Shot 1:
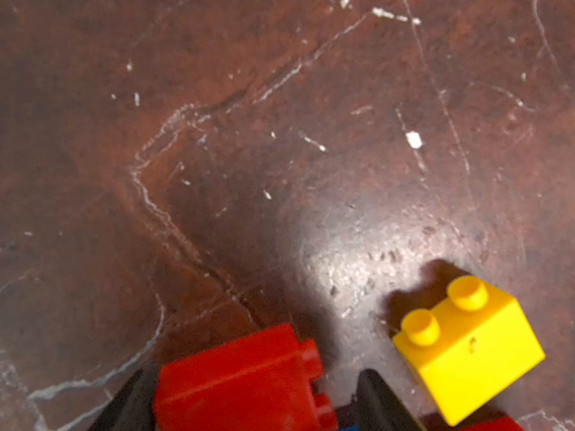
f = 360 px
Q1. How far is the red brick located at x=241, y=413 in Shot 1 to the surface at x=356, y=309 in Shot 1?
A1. It comes to 4.2 centimetres.

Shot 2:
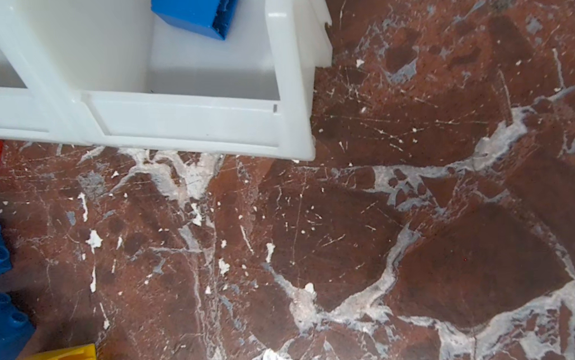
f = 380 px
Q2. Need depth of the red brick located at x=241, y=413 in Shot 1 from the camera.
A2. The red brick located at x=241, y=413 in Shot 1 sits about 9.4 centimetres away.

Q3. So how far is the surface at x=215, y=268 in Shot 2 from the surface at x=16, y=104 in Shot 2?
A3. Estimated: 12.3 centimetres.

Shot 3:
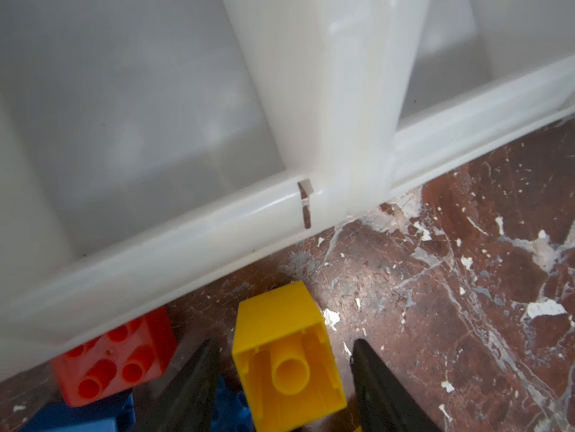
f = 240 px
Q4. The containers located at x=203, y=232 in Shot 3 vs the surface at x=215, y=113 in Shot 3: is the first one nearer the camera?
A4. Yes

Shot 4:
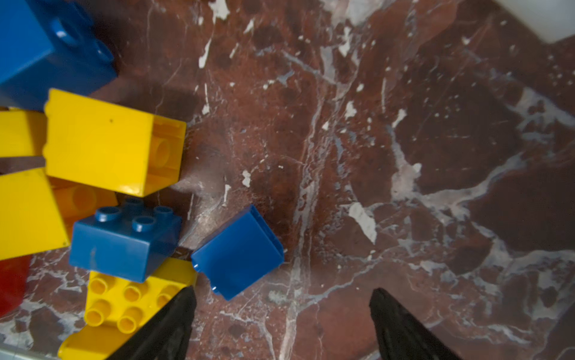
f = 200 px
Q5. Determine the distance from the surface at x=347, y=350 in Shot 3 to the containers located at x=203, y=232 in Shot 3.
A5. Roughly 10.2 centimetres in a straight line.

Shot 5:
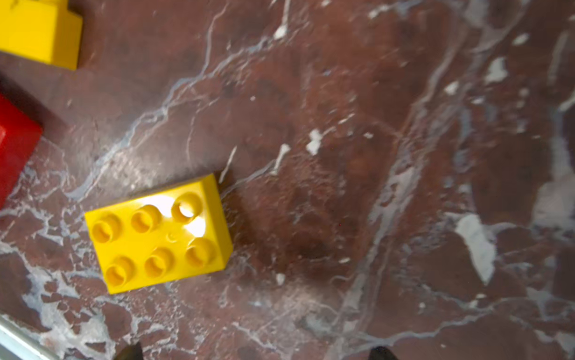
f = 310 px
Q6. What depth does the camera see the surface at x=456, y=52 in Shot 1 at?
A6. Estimated at 10.3 centimetres.

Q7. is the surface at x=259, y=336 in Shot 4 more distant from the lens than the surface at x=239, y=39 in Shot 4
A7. Yes

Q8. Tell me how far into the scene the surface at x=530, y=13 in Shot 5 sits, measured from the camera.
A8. About 11.9 centimetres from the camera.

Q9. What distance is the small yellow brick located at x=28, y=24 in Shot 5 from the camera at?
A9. Roughly 10.3 centimetres.

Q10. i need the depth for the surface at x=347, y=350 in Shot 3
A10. About 13.0 centimetres.

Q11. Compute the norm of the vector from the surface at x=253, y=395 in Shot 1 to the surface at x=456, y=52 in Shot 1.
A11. I get 10.1 centimetres.

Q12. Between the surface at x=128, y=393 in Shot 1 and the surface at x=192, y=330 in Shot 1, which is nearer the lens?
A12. The surface at x=128, y=393 in Shot 1.

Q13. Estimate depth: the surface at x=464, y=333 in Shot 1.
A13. Its depth is about 10.4 centimetres.

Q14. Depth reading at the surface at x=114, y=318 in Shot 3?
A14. I'd say 8.1 centimetres.

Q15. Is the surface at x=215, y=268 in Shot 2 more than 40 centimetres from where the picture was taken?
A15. No

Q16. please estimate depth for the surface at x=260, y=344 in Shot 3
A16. 8.1 centimetres, roughly.

